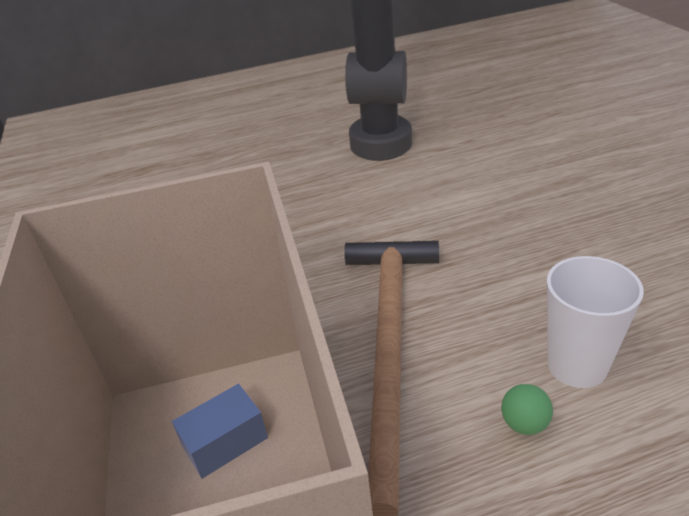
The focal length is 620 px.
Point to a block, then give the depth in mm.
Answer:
[220, 430], 521 mm

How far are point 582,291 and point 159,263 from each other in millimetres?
383

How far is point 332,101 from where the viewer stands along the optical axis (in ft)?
3.66

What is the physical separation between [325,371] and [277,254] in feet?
0.81

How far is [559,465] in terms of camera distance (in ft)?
1.68

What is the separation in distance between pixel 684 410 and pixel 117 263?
1.660 feet

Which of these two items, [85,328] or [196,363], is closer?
[85,328]

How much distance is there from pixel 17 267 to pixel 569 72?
994mm

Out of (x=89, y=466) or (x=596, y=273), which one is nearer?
(x=89, y=466)

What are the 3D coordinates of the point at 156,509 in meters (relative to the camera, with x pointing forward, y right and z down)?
(0.510, -0.155, 0.207)

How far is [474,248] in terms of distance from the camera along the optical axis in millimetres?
745

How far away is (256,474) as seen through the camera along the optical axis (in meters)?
0.53

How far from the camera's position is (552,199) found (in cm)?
81.1

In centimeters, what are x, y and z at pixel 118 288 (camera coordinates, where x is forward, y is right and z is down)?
(53.8, -19.7, 2.7)

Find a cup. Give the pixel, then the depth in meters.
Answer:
(584, 332), 0.517 meters

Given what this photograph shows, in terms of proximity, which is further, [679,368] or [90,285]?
[679,368]

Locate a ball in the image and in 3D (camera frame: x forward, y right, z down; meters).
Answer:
(527, 408), at (0.512, 0.151, 0.125)

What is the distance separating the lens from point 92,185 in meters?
0.95

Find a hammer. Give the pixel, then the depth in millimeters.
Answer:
(387, 361), 583 millimeters

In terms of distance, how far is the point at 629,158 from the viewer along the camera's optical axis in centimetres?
87.3

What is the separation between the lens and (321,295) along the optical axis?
2.311ft
